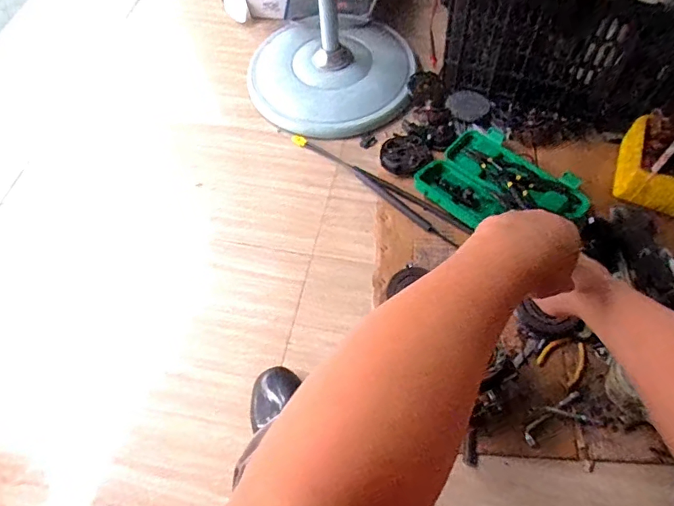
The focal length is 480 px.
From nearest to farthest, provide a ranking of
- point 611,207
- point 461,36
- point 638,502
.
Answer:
point 638,502
point 611,207
point 461,36

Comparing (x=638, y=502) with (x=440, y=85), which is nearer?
(x=638, y=502)

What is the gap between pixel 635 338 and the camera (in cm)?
36.4

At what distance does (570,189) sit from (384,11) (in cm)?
76.0

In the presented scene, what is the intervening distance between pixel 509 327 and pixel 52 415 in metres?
0.792

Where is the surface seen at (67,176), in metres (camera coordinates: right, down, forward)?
(-0.591, -0.169, 1.087)

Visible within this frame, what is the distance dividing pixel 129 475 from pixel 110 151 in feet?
2.287

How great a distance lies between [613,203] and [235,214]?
0.755 metres

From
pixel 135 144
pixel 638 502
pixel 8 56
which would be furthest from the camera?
pixel 8 56

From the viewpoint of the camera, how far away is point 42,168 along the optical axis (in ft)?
3.579

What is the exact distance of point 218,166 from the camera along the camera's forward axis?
1026mm

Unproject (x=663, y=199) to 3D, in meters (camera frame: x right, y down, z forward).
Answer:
(0.626, -0.102, 0.875)

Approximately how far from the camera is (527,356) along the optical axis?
80.2 cm

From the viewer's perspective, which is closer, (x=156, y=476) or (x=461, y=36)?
(x=156, y=476)

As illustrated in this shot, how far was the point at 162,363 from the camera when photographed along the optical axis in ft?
2.860

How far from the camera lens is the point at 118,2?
1412 mm

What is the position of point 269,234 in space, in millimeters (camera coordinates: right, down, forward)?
(-134, -37, 964)

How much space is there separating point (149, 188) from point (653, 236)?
104.8cm

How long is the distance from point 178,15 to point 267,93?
18.51 inches

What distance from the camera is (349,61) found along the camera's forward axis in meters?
1.112

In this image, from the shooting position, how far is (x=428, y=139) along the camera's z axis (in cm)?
101.3

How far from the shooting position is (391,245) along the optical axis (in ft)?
3.010

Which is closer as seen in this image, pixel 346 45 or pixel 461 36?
pixel 461 36
